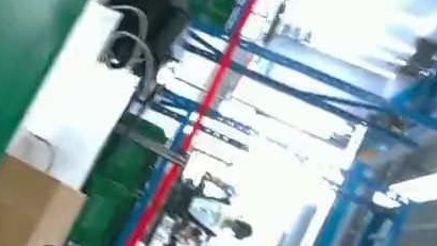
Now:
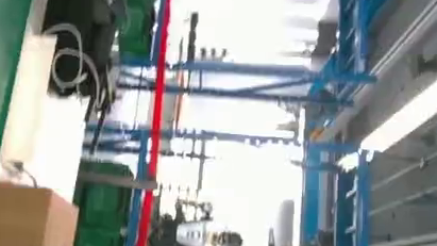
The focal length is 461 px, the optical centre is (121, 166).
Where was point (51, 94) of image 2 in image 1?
[101, 63]
